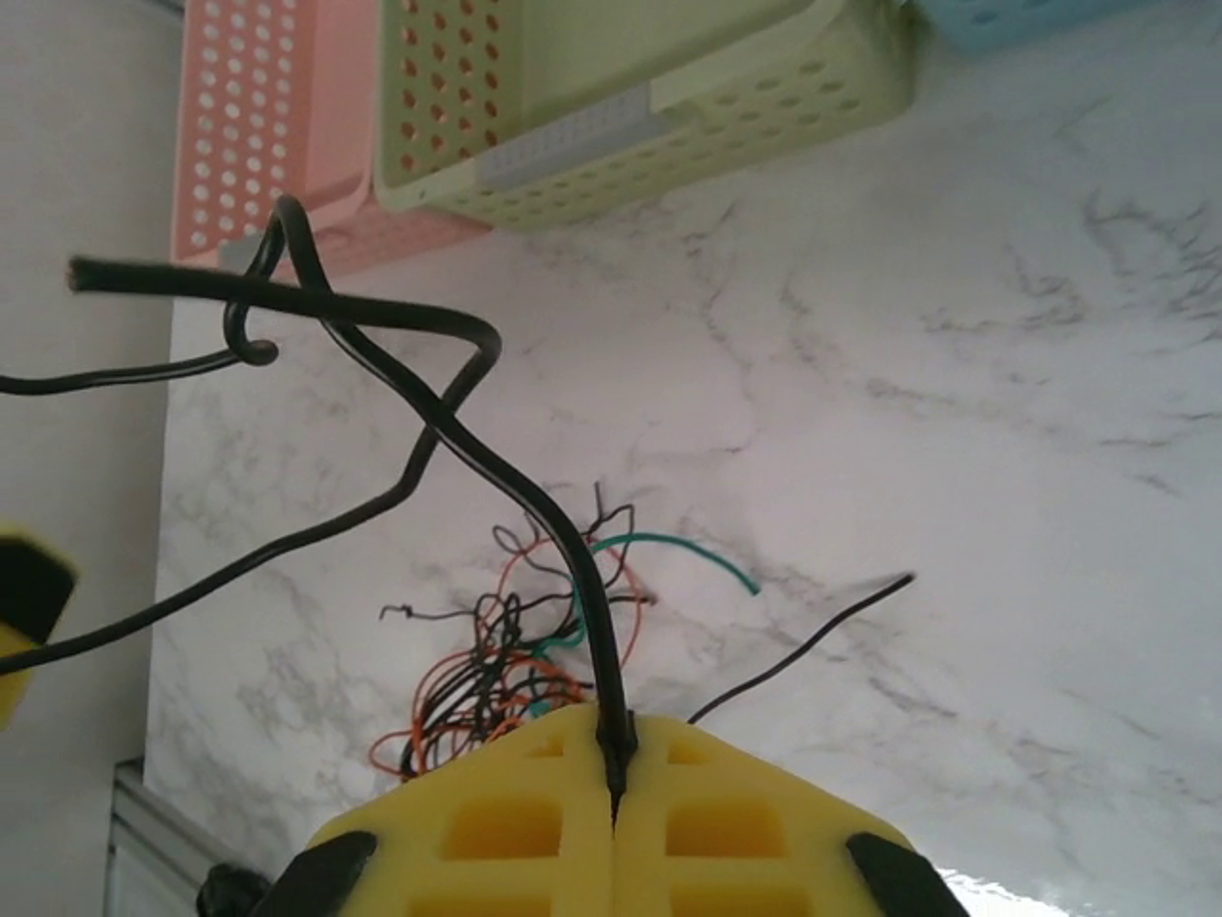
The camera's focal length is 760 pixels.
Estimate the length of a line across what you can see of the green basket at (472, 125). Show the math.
True size: about 21.1 cm
Opposite edges: (380, 114), (894, 114)
Size in the image = 894 - 380 = 514 px
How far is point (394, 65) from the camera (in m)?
0.328
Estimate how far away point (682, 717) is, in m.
0.311
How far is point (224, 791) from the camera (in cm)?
55.7
